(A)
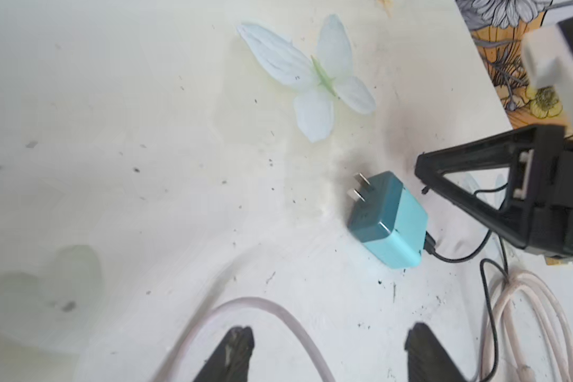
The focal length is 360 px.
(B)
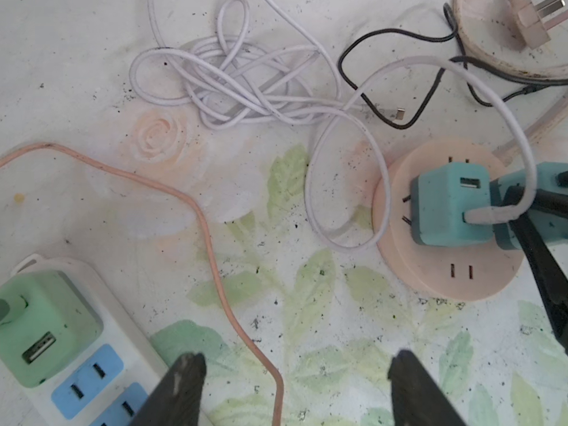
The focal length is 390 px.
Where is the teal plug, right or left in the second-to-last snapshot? right
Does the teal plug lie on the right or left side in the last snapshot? right
